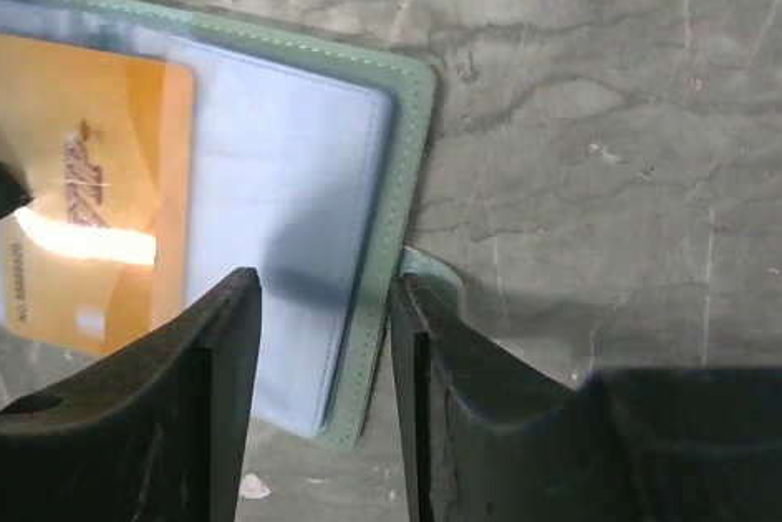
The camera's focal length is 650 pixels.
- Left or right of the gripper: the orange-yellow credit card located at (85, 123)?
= left
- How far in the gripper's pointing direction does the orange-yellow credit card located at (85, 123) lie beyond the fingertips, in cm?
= 3.4
